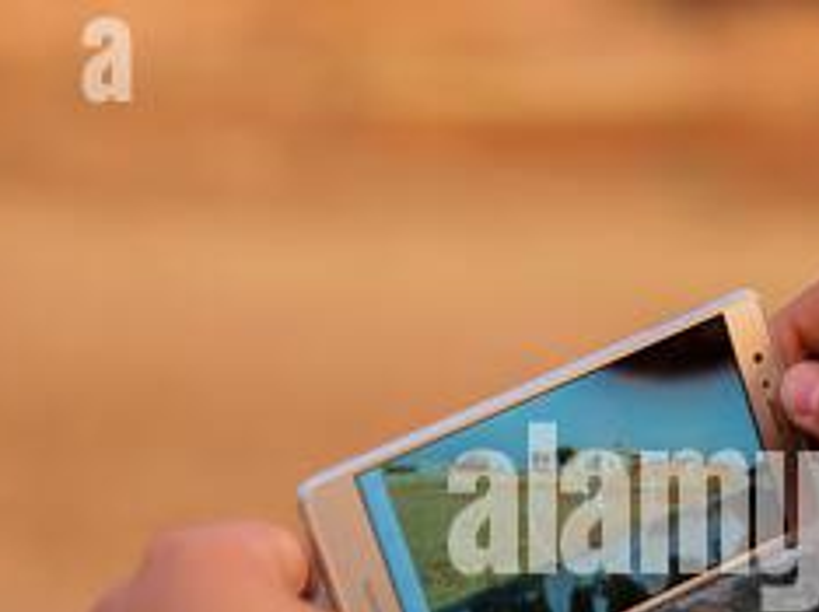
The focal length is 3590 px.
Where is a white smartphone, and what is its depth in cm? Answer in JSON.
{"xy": [561, 501], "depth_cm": 103.0}
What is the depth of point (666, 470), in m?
1.05
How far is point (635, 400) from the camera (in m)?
1.04
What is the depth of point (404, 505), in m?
0.99
